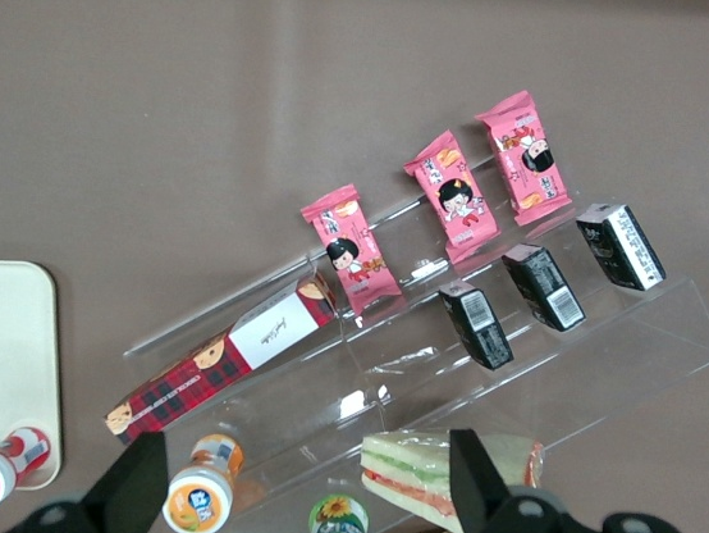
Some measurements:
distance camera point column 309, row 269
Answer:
55.1 cm
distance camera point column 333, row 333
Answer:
56.0 cm
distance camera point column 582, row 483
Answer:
59.0 cm
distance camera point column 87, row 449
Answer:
57.0 cm
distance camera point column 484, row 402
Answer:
56.2 cm
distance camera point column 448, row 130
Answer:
54.5 cm
